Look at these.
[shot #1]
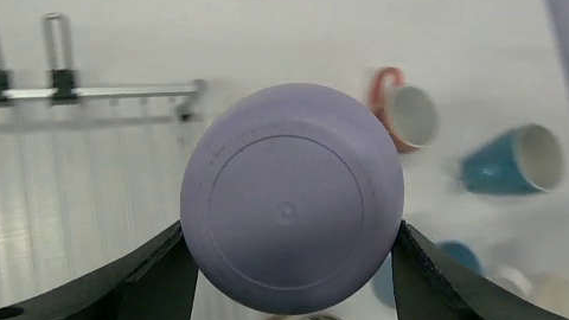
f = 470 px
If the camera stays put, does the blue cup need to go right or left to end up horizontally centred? Left.
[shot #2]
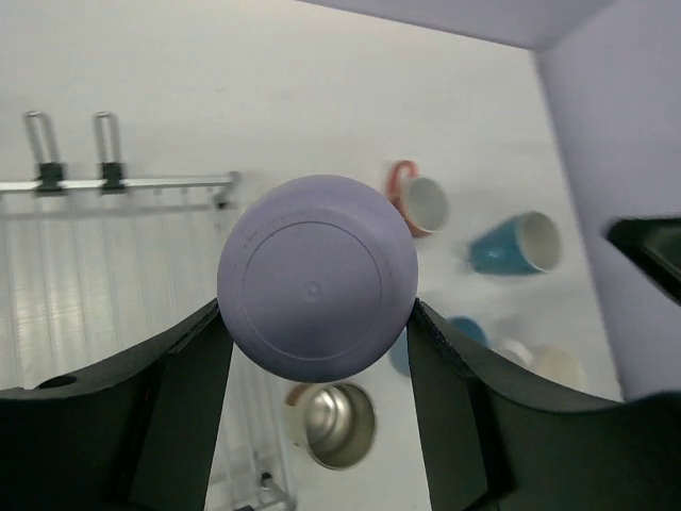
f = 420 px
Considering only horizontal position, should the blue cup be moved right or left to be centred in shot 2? Left.
